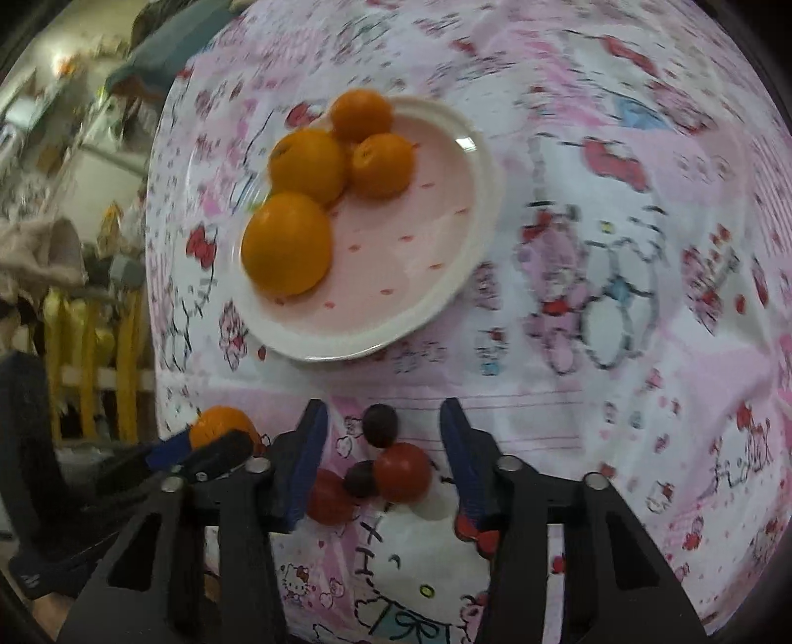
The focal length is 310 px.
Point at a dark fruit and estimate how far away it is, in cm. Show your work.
Pixel: (380, 421)
Opposite edges: (362, 426), (398, 426)
Span in pixels = 398 − 362 = 36 px
Physical span ≈ 1.9 cm
Distance = focal length × physical span / span in pixels = 310 × 1.9 / 36 = 16.4 cm
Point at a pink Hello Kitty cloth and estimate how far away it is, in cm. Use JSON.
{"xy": [617, 336], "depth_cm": 11.8}
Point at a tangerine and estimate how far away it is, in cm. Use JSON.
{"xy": [287, 240], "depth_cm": 16.2}
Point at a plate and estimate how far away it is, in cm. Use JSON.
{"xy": [405, 253], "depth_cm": 18.1}
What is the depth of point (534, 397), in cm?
13.5
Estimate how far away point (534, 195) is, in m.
0.143
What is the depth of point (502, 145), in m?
0.157
